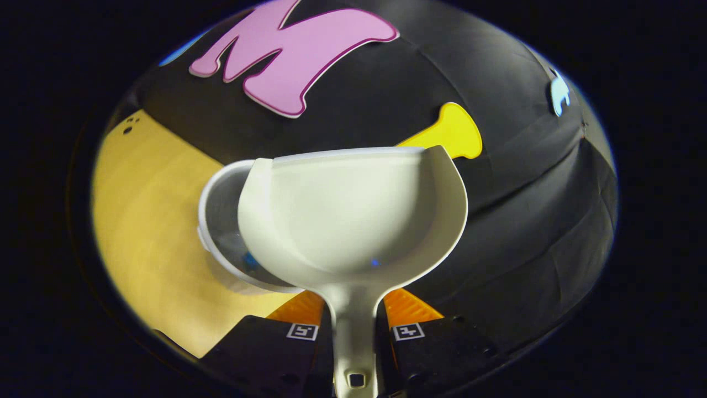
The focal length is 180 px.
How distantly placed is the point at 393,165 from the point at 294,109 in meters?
0.208

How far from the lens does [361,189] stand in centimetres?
16.7

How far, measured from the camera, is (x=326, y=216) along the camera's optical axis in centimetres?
16.3

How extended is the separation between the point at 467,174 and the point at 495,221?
0.248 meters

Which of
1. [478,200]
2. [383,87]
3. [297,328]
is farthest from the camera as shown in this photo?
[478,200]

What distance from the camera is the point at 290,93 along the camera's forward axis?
21.9 centimetres

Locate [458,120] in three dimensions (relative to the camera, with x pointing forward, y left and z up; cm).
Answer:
(24.0, -18.4, 16.5)

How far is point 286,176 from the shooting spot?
180 millimetres

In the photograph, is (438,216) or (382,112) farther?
(382,112)

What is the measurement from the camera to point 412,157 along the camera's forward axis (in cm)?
16.9

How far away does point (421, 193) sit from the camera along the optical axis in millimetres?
160

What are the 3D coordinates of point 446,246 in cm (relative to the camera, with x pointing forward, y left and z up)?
(11.7, -6.9, -3.7)

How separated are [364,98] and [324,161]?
0.490 ft

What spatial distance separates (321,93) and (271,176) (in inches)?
6.64

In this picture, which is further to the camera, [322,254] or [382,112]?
[382,112]

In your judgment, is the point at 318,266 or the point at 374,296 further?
the point at 318,266

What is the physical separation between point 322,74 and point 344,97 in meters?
0.057

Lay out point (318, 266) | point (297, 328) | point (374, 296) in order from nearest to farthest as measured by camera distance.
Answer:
1. point (297, 328)
2. point (374, 296)
3. point (318, 266)

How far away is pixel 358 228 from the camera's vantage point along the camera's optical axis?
6.14 inches

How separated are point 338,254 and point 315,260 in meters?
0.023

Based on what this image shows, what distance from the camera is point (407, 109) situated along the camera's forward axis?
0.236 meters

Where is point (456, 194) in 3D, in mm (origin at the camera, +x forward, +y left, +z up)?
(136, -89, 8)

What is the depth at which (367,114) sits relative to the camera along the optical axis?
251 millimetres
